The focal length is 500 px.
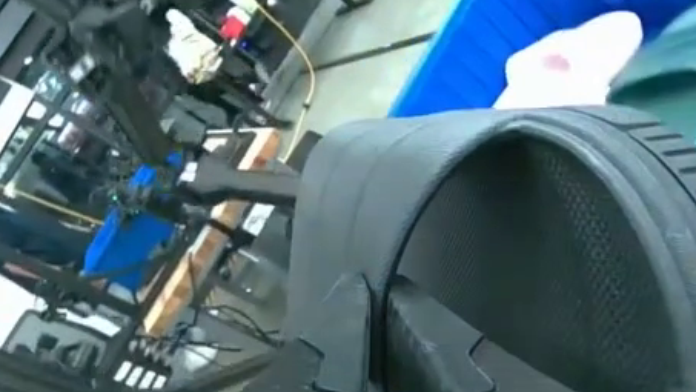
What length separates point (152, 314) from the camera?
1625 mm

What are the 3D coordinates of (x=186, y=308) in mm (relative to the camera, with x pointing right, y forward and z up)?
(-528, 1615, -368)

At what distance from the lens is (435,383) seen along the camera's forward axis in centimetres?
7.0

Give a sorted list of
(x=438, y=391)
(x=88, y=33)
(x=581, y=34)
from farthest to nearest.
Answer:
(x=581, y=34), (x=88, y=33), (x=438, y=391)

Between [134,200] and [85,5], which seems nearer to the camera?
[85,5]

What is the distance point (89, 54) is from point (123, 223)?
153.9 centimetres

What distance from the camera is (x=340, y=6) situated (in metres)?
5.113

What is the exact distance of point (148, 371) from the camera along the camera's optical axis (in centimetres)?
167.8

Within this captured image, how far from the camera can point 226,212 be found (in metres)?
1.611

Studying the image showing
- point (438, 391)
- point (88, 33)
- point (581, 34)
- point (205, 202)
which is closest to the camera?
point (438, 391)

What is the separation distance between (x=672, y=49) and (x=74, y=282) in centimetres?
170.1

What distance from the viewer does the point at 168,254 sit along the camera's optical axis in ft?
5.829

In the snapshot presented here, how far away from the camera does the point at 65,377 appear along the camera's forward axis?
1.768ft

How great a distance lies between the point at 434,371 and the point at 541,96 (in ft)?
1.732

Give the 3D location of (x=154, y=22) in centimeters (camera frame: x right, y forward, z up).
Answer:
(-16.7, 43.0, 14.9)

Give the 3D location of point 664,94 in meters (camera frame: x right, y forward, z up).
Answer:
(0.296, 0.472, 0.095)

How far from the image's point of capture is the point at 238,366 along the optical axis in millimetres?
626

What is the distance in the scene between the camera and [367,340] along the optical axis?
0.246ft

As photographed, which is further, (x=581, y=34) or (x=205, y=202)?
(x=205, y=202)

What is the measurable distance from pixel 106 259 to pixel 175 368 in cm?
47.5

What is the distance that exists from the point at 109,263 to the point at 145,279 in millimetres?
139

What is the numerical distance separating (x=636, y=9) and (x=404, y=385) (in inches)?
24.93
